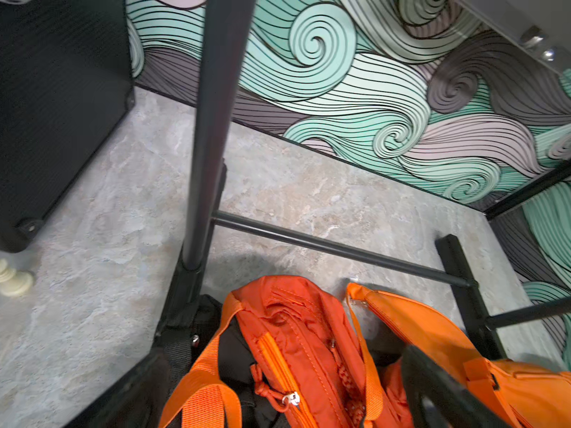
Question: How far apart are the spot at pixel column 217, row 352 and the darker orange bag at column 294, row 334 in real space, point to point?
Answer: Around 8.8cm

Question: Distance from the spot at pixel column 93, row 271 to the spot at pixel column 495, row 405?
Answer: Around 51.8cm

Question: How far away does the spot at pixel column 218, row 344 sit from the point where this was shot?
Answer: Around 24.4cm

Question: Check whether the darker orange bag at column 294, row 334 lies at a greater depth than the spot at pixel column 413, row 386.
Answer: Yes

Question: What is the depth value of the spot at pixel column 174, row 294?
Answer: Around 28.4cm

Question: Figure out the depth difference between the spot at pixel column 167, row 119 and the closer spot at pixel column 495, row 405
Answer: Around 18.2cm

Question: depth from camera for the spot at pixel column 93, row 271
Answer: Around 29.5cm

